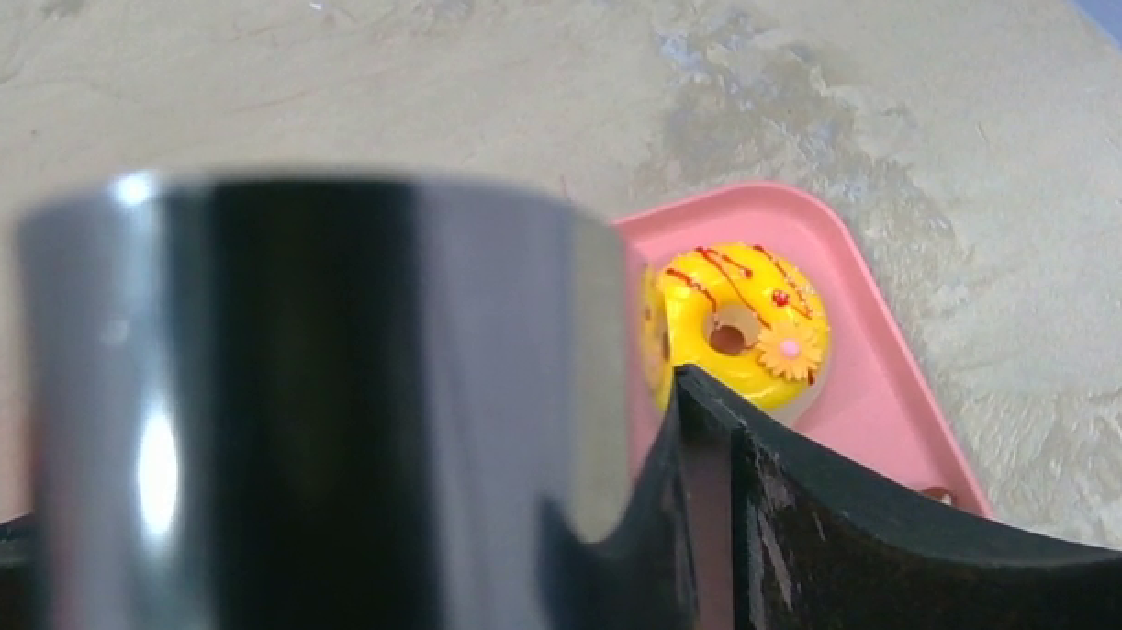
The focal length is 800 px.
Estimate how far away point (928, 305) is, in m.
0.292
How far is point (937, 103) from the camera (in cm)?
32.4
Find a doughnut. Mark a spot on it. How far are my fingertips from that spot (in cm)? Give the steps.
Where the fingertips would meet: pixel (500, 381), depth ≈ 15.0 cm
Doughnut: pixel (744, 305), depth ≈ 26.7 cm
Forward = object depth - fingertip depth = 26.7 - 15.0 = 11.7 cm
Right of the fingertips ≈ 8.0 cm
Down from the fingertips ≈ -1.3 cm
Distance = √(forward² + right² + down²) = √(11.7² + 8.0² + (-1.3)²) = 14.2 cm
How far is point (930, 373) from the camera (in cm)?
28.3
